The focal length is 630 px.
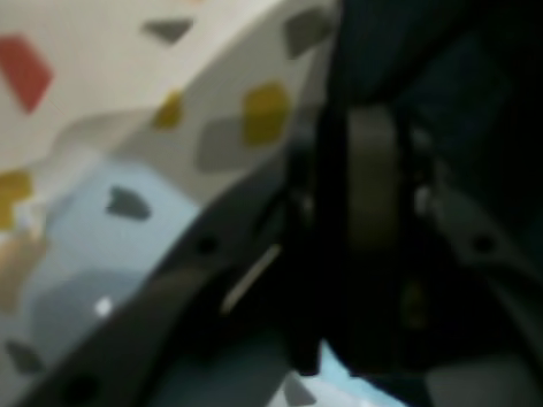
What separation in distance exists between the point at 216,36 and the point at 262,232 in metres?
0.058

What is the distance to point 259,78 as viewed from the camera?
0.137 meters

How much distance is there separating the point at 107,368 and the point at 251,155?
0.076 m

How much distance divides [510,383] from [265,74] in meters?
0.088

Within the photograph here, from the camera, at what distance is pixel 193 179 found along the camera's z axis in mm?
139

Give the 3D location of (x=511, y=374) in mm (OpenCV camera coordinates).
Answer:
(28, 20, 70)

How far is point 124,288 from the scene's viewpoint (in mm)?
141

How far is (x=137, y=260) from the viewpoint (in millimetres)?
141

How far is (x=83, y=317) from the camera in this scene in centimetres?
13.9

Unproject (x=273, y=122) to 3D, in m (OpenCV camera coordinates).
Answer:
(0.001, -0.018, 0.139)

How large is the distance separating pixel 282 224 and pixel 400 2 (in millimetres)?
64

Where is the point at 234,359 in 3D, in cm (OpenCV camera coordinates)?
(-0.5, 2.1, 8.6)

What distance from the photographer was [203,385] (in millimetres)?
78

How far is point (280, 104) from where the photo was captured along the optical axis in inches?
5.45

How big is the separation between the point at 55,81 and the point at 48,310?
47 mm

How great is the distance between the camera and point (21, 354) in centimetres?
13.4

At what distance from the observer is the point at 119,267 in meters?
0.140
